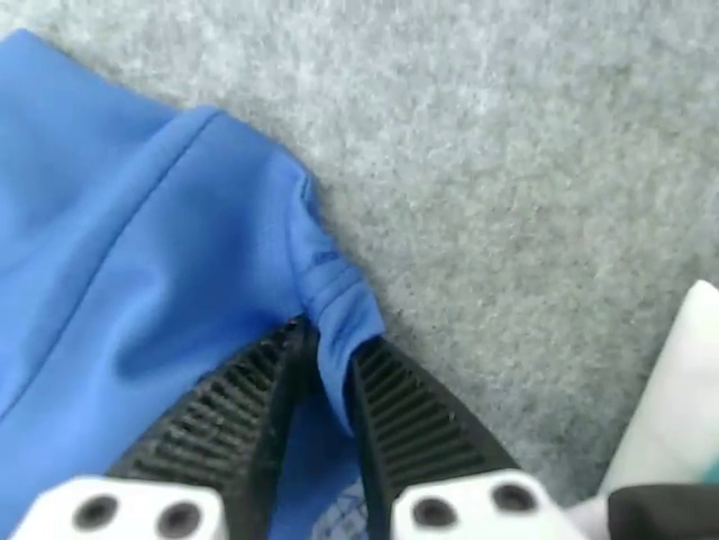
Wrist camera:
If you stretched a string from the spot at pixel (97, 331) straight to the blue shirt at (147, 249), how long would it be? Roughly 0.9 inches.
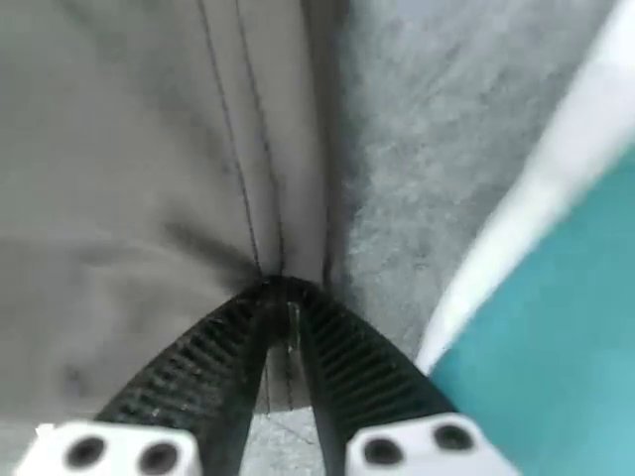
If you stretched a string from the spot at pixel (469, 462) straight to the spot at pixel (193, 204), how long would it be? Roughly 3.6 inches.
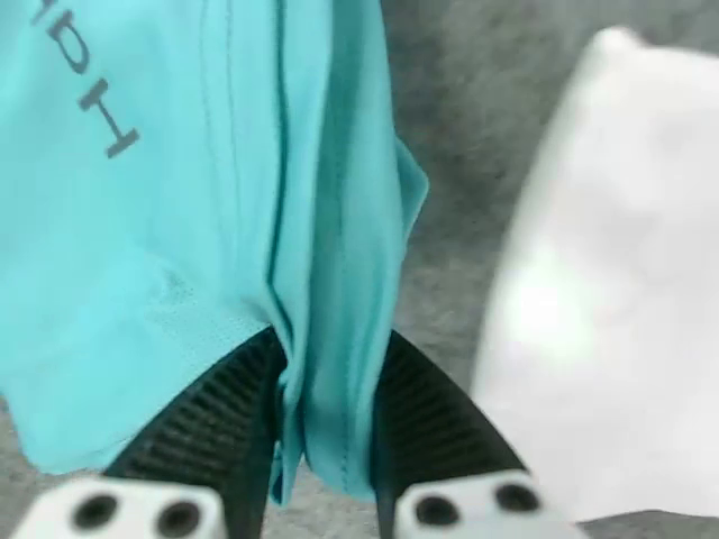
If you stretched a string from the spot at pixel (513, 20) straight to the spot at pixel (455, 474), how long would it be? Roughly 4.8 inches.
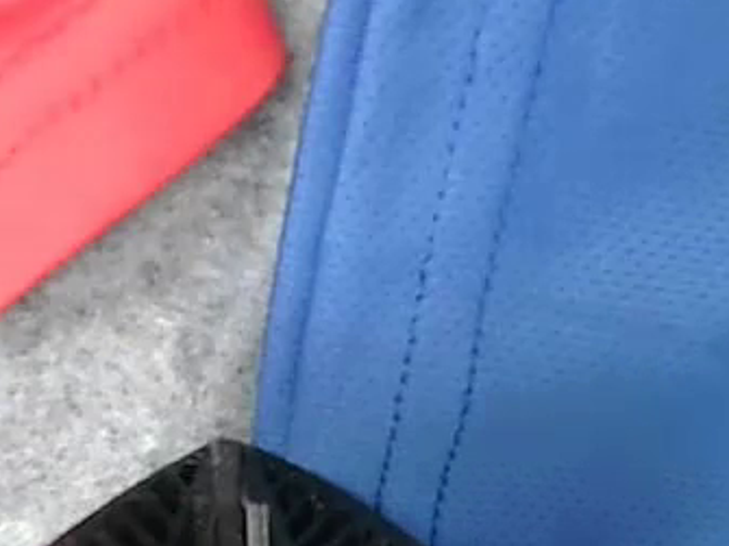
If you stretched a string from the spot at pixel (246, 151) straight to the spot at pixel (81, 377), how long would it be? Roughly 1.4 inches.
